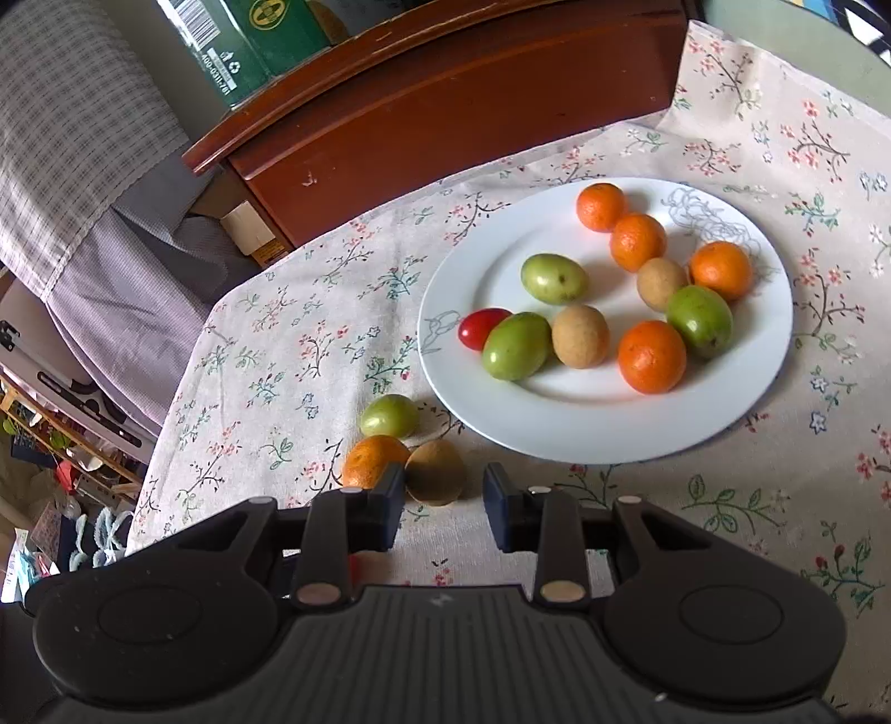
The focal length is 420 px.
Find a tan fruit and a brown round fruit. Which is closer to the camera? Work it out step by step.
Tan fruit: at (434, 468), depth ~ 14.4 cm
Brown round fruit: at (579, 333), depth ~ 17.2 cm
Comparison: 14.4 < 17.2
Closer to the camera: tan fruit
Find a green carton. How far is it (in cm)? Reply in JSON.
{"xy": [243, 43], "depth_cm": 22.5}
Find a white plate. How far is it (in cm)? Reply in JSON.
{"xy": [571, 416], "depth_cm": 16.9}
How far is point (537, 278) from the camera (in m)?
0.209
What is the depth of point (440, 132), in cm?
31.1
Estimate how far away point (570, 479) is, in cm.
15.9
